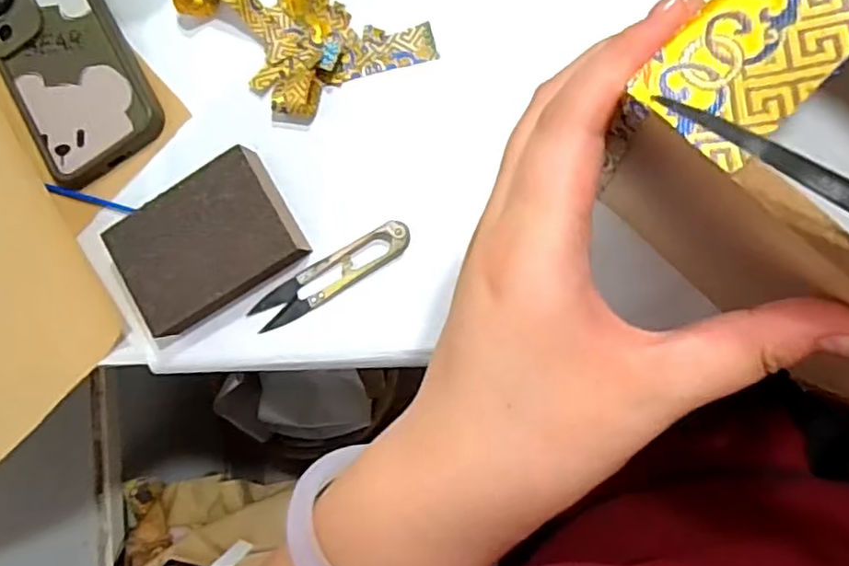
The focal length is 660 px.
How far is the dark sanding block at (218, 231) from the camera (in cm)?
37.5
